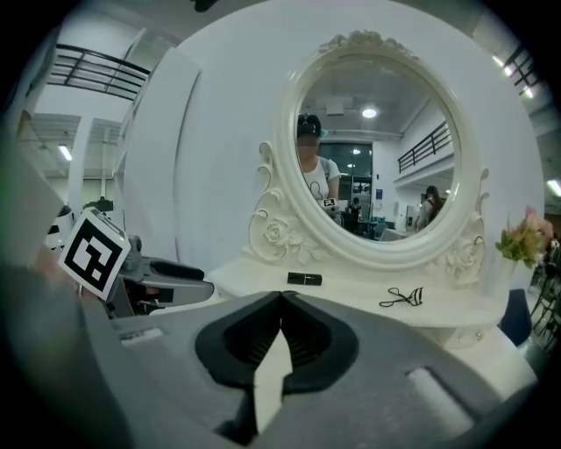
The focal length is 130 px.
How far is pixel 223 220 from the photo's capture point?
0.452 m

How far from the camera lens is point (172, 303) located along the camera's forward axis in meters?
0.114

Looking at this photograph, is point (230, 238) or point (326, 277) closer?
point (326, 277)

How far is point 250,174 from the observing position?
389 mm

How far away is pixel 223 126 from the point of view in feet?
1.361

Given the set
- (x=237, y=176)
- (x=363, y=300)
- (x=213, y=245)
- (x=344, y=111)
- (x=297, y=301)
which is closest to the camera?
(x=297, y=301)

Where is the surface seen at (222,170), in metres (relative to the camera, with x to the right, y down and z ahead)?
(-0.211, -0.194, 0.433)

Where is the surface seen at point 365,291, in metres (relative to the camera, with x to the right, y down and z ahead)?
(0.181, 0.143, 0.236)

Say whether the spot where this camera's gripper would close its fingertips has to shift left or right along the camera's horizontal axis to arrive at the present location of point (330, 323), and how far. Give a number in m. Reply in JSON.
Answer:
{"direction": "right", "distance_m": 0.033}

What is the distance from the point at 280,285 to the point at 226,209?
31.7cm

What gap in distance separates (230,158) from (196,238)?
376 millimetres

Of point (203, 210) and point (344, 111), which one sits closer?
point (344, 111)

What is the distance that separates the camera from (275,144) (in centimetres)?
29.3

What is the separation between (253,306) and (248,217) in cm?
34.9

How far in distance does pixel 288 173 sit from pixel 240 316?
0.285 metres

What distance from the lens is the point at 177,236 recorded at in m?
0.605

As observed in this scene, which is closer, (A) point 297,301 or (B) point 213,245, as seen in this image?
(A) point 297,301

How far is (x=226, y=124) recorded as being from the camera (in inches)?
16.04

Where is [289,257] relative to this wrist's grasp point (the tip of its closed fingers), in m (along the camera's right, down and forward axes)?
(0.029, 0.030, 0.223)

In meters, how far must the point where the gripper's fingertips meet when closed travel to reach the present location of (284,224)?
0.213

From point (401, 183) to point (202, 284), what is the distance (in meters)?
0.512

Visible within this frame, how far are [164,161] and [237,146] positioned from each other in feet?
1.418

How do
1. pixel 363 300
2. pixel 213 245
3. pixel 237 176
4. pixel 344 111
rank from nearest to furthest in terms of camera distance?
1. pixel 363 300
2. pixel 344 111
3. pixel 237 176
4. pixel 213 245

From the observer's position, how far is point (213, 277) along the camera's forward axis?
26.7cm

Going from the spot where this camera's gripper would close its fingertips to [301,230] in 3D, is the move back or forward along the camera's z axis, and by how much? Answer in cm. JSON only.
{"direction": "forward", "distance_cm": 20.5}

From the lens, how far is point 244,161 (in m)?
0.393

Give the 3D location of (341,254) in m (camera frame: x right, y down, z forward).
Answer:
(0.132, 0.066, 0.270)
